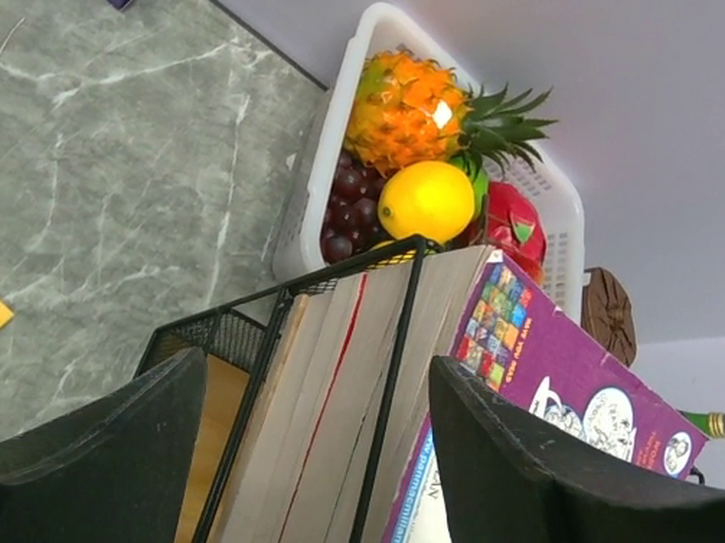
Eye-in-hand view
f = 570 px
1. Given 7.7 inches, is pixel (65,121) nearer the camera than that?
Nope.
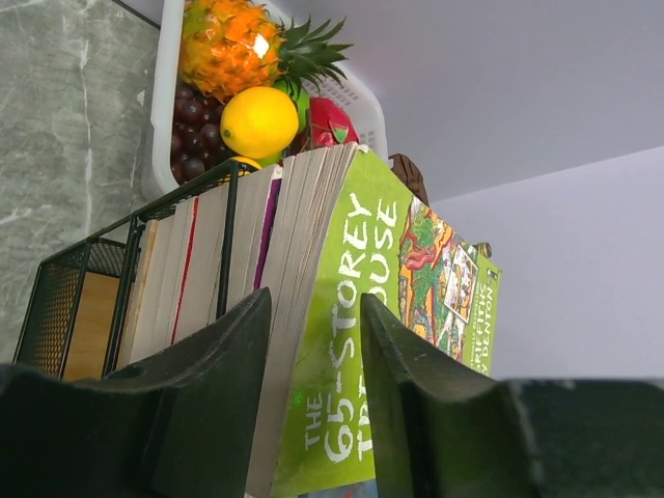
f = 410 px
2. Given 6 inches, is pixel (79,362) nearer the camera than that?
Nope.
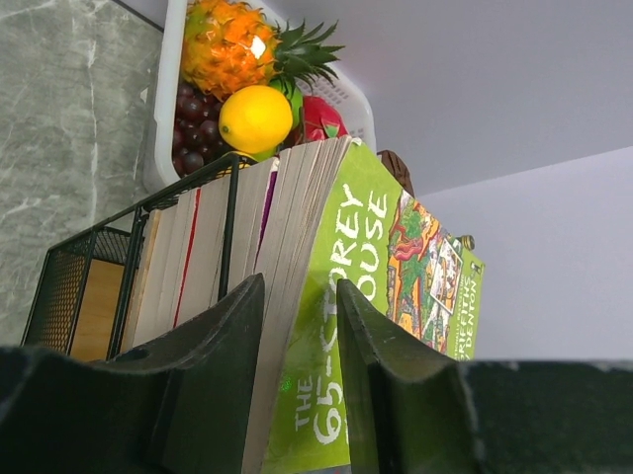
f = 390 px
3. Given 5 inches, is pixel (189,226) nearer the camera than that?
Nope.
